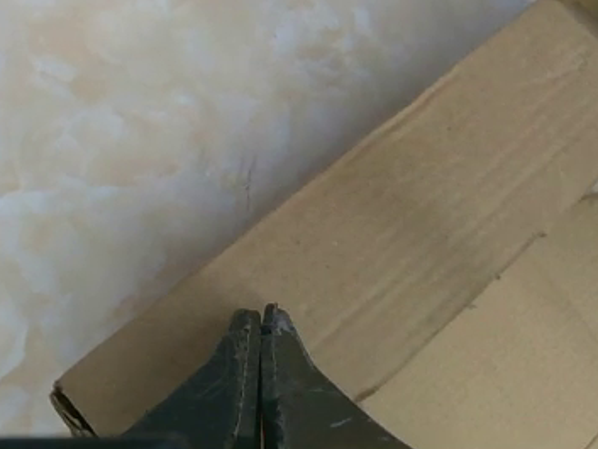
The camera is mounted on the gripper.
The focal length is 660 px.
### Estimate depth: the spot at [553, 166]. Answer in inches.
7.1 inches

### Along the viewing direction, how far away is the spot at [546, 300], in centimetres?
28.1 centimetres

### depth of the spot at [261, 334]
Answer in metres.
0.127 metres

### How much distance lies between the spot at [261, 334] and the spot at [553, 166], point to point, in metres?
0.098 metres

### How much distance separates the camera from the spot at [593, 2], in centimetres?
20.7 centimetres

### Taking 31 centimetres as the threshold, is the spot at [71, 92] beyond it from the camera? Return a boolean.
false

